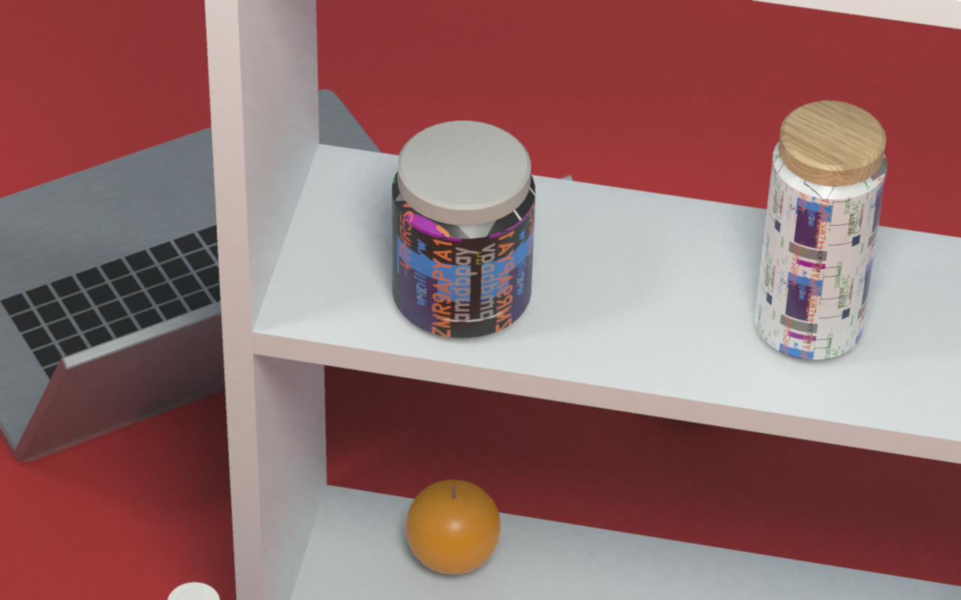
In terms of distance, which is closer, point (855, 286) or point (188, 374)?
point (855, 286)

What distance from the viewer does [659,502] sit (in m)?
2.138

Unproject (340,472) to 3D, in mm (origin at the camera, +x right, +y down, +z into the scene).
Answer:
(-94, 115, 2152)

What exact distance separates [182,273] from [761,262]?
0.618 metres

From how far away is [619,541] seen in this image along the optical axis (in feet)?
6.858

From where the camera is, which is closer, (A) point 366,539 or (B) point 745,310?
(B) point 745,310

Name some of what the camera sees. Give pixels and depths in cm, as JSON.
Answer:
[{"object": "jar", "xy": [462, 229], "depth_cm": 173.4}]

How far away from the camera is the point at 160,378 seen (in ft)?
6.842

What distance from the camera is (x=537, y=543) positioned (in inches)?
82.18

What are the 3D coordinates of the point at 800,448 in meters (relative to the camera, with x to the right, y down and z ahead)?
(0.217, 0.100, 2.176)

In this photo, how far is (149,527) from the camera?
211.4cm

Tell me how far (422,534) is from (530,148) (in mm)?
446

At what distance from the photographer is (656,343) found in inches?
70.70

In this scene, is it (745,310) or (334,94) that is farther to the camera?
(334,94)

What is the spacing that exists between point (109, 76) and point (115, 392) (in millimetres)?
438

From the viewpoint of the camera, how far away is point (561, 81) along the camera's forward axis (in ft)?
8.021

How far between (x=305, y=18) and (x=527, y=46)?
0.678 m

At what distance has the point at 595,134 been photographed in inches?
94.56
